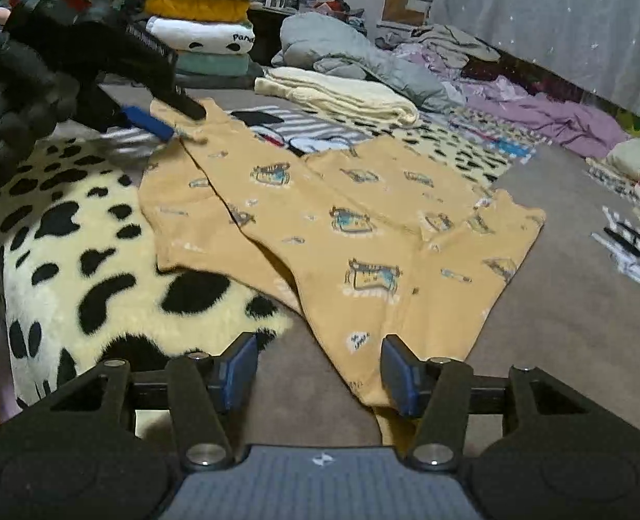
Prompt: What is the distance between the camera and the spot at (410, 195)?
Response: Roughly 330 millimeters.

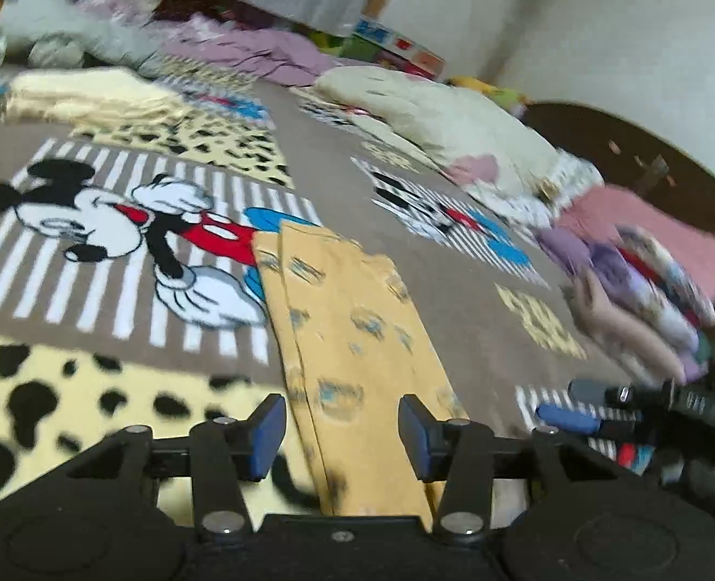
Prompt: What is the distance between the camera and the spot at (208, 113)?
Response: Roughly 636 millimeters.

